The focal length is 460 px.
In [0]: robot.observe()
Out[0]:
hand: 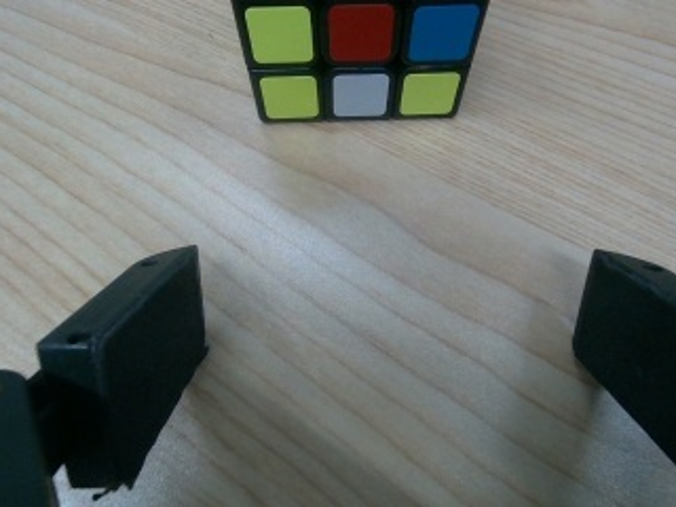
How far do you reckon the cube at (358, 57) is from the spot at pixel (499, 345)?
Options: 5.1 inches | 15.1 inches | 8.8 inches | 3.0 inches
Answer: 3.0 inches
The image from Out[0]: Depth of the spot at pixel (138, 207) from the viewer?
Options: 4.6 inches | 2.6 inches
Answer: 4.6 inches
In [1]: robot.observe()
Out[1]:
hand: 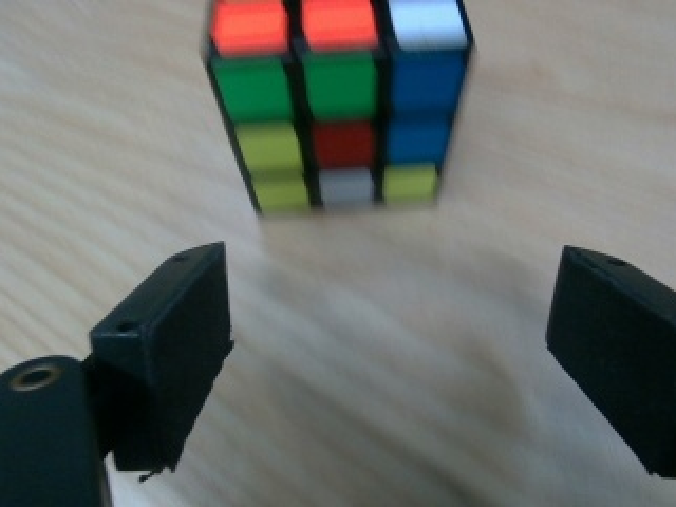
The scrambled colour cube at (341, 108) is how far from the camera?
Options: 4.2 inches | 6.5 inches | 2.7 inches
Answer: 4.2 inches
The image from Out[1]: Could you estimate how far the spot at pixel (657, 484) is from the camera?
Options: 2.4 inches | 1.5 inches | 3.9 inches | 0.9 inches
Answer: 3.9 inches
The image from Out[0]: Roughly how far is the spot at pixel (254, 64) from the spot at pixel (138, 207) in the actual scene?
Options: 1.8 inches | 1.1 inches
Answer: 1.8 inches
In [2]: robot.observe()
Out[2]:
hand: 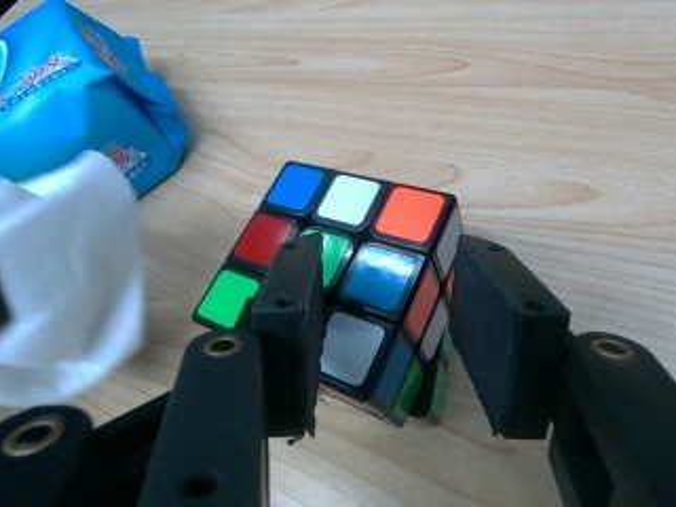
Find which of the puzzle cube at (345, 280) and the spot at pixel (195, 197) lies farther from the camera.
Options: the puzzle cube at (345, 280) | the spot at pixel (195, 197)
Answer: the spot at pixel (195, 197)
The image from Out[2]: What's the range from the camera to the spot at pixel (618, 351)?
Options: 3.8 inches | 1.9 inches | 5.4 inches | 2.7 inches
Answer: 2.7 inches
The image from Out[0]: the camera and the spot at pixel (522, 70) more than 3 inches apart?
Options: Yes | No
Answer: Yes
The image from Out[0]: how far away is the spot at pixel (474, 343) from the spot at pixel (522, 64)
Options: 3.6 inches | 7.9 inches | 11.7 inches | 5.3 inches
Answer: 3.6 inches
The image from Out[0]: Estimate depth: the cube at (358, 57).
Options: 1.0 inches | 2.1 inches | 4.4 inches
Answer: 4.4 inches
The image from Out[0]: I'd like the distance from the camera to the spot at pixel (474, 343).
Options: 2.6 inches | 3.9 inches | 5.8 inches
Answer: 3.9 inches
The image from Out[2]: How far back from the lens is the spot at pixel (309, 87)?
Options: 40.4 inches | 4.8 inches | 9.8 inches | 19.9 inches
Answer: 9.8 inches
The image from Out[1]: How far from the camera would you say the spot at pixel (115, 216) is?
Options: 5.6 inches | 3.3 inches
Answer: 5.6 inches
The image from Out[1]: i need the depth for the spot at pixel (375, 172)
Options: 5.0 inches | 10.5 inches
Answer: 5.0 inches
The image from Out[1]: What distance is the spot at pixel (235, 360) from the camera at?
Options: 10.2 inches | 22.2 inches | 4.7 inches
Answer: 4.7 inches
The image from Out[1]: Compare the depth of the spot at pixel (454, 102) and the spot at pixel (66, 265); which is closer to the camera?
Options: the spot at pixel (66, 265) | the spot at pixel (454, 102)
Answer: the spot at pixel (454, 102)
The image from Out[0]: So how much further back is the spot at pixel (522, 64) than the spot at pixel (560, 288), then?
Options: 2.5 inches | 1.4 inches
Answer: 1.4 inches
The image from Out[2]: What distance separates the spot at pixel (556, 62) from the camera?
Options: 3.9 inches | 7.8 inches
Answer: 7.8 inches
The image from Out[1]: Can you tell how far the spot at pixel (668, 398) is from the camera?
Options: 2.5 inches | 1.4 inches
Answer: 2.5 inches
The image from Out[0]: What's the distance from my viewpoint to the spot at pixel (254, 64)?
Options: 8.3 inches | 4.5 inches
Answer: 4.5 inches
